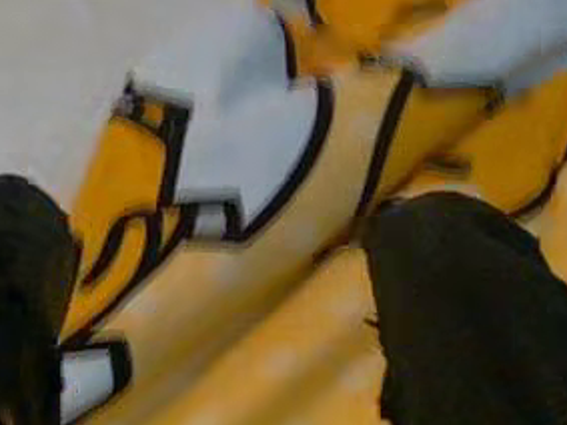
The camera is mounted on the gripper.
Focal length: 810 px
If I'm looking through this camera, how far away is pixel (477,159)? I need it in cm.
28.6 centimeters
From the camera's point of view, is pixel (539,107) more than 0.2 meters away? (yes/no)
Yes
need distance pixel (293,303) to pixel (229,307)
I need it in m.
0.020 meters
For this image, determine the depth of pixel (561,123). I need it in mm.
300 millimeters
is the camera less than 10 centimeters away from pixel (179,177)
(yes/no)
No
